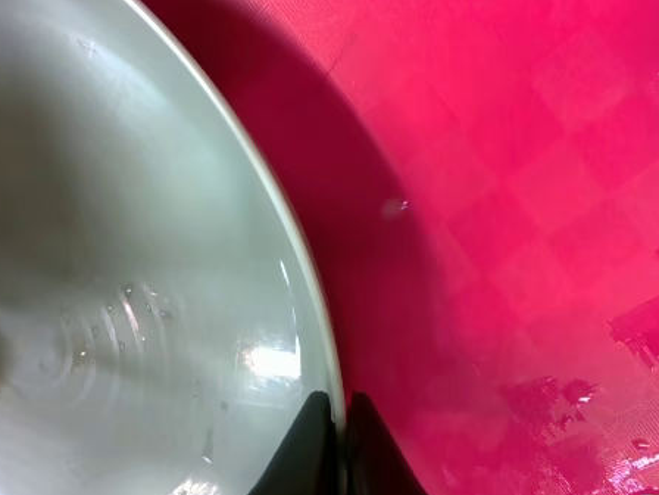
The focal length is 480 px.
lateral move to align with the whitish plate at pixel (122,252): 4.6 centimeters to the left
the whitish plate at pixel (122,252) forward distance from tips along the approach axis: 2.0 centimeters
